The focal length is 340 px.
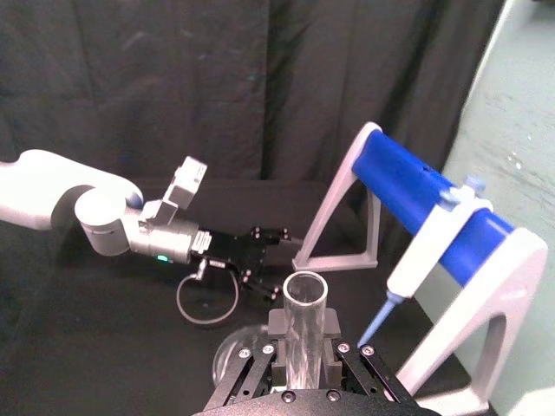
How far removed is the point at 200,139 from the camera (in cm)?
83.4

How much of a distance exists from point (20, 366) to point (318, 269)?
0.450m

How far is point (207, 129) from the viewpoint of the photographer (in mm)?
821

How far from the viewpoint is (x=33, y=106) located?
74.7 cm

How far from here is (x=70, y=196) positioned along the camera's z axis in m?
0.455

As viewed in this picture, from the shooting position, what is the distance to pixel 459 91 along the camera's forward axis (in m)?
0.816

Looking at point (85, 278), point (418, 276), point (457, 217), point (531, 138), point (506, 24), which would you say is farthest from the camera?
point (506, 24)

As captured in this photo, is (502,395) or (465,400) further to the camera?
(502,395)

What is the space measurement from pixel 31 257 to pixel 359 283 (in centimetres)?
91.7

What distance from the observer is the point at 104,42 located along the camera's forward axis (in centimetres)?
69.6

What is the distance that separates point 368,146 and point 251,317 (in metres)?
0.309

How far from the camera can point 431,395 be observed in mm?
456

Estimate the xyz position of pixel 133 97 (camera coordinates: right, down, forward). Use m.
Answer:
(-0.320, -0.250, 0.761)

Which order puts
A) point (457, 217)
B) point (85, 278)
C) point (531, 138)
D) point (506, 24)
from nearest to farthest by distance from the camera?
point (457, 217) < point (85, 278) < point (531, 138) < point (506, 24)

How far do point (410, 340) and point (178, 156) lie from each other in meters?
0.650

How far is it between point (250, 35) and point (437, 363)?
0.681m

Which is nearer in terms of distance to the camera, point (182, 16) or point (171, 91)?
point (182, 16)

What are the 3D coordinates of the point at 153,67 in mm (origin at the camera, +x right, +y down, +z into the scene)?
(-267, -306, 731)

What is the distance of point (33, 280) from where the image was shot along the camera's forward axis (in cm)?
100.6

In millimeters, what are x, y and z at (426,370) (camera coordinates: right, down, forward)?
(147, 159, 333)

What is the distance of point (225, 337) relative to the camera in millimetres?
481

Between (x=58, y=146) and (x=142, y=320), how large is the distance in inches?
21.48

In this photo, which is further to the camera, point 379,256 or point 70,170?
point 379,256
